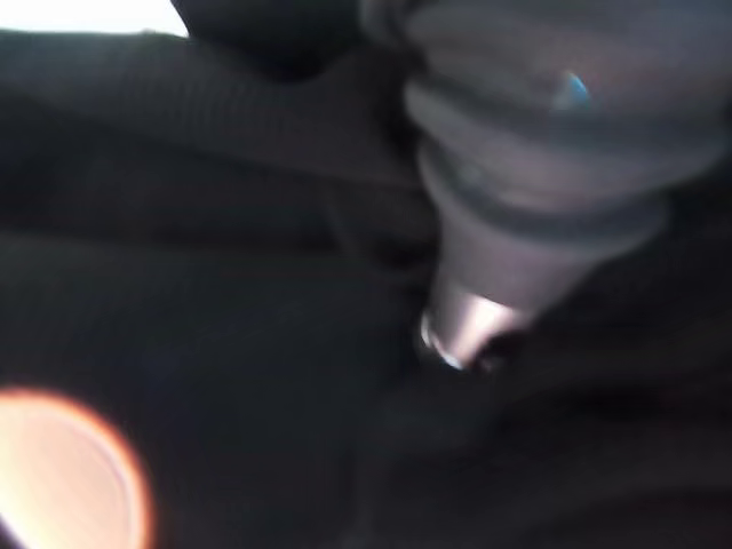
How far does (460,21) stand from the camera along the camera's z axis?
4.2cm

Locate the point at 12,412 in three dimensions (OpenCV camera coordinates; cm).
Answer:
(-7.4, 2.4, 7.3)

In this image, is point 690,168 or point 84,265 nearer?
point 690,168

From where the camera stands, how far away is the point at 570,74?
0.242ft

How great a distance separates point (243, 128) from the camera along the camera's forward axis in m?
0.071

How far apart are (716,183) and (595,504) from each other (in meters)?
0.070

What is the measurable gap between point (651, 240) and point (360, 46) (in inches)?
2.65

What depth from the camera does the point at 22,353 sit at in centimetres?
7.4

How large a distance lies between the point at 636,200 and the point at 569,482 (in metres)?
0.052

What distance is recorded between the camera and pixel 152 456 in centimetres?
7.5

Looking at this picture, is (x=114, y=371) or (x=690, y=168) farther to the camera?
(x=114, y=371)

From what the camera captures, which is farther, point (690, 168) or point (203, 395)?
point (203, 395)

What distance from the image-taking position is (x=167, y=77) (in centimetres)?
7.2

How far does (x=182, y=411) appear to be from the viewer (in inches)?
3.01

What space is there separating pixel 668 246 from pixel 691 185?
0.012 metres

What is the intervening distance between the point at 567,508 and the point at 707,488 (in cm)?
2.4

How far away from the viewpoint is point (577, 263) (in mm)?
56

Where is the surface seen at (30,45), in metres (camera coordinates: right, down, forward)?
(-0.073, -0.053, 0.074)

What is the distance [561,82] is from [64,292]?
4.56 inches

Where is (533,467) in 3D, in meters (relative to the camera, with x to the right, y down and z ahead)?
(0.031, 0.034, 0.071)

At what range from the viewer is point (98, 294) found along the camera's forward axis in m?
0.078
